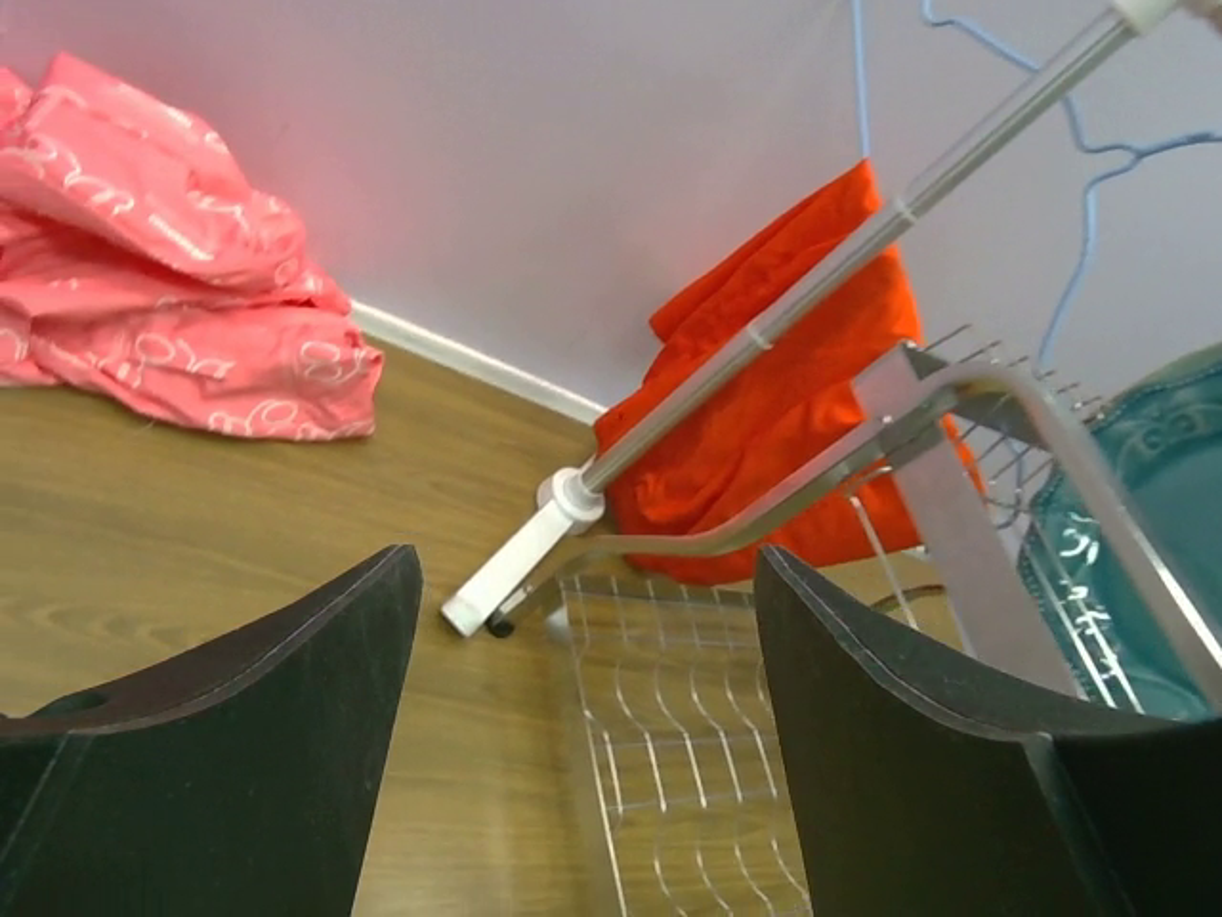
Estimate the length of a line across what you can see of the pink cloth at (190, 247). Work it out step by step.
Actual size: about 20.3 cm
Opposite edges: (190, 115), (190, 425)
Size in the image = 425 - 115 = 310 px
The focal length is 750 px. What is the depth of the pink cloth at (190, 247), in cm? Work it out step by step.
Depth = focal length * actual size / size in the image = 750 * 20.3 / 310 = 49.1 cm
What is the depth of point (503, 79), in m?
0.544
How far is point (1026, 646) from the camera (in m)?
0.272
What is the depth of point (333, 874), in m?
0.105
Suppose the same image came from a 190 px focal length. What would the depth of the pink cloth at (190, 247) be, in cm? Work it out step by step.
Depth = focal length * actual size / size in the image = 190 * 20.3 / 310 = 12.4 cm
